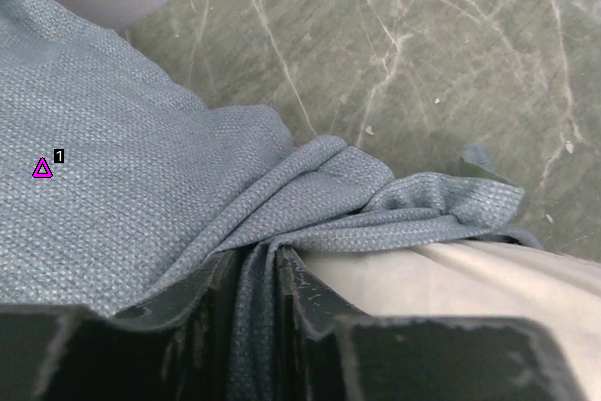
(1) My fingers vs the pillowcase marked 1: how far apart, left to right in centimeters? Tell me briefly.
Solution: Approximately 8.4 cm to the left.
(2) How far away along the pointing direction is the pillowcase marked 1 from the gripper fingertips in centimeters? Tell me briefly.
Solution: Roughly 1.8 cm ahead of the tips.
